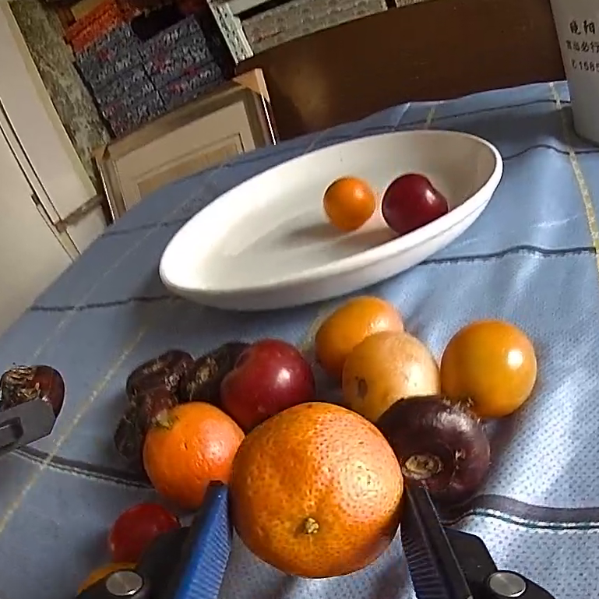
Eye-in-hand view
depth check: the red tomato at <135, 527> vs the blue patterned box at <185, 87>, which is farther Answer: The blue patterned box is more distant.
